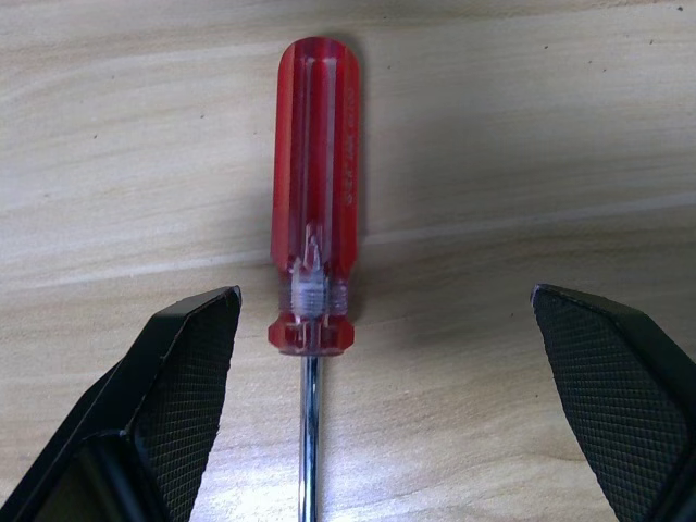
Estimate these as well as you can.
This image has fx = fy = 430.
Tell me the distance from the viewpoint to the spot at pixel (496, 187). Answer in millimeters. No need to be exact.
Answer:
137
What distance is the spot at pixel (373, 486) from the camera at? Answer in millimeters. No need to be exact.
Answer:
129
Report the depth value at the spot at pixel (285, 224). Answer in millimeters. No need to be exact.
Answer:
121
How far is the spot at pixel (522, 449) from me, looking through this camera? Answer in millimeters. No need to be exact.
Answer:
131
